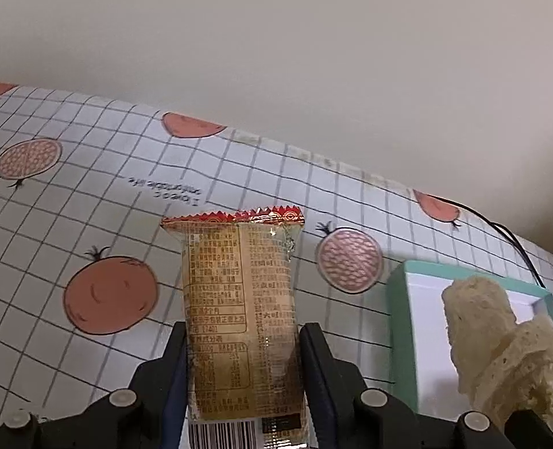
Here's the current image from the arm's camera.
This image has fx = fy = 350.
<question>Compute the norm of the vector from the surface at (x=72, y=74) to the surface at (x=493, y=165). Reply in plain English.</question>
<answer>About 55.2 cm apart.</answer>
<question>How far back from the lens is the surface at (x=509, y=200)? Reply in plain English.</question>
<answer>Estimated at 41.8 cm.</answer>
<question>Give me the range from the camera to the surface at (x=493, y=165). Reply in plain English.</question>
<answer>The camera is 38.9 cm from the surface at (x=493, y=165).</answer>
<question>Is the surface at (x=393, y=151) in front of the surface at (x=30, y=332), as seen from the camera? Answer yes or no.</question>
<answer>no</answer>
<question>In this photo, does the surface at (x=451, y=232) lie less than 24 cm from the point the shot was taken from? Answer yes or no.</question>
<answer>no</answer>
